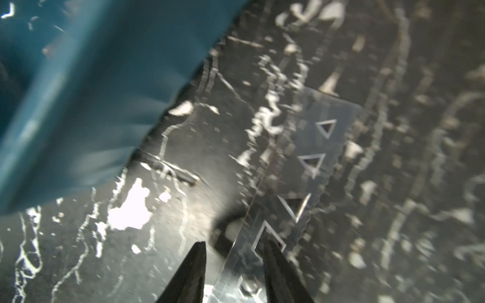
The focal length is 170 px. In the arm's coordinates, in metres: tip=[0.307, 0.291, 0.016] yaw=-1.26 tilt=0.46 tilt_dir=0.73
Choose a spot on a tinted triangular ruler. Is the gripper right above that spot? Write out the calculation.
Tinted triangular ruler: pixel (310, 161)
Where the gripper would land: (246, 245)
Error right in the picture ≈ 0.034 m
Error up in the picture ≈ 0.047 m
Picture right, in the arm's axes = (cos(yaw), sin(yaw)) = (cos(-1.26), sin(-1.26)) = (0.306, -0.952)
Picture up, in the arm's axes = (-sin(yaw), cos(yaw)) = (0.952, 0.306)
Move = error right × picture right + error up × picture up = 0.034 × (0.306, -0.952) + 0.047 × (0.952, 0.306) = (0.055, -0.018) m
New position = tip + move = (0.307, 0.291) + (0.055, -0.018) = (0.362, 0.273) m
Distance to move = √(0.055² + (-0.018)²) = 0.058 m
Lined up (within 0.02 m)? 0.058 ≥ 0.02, so no
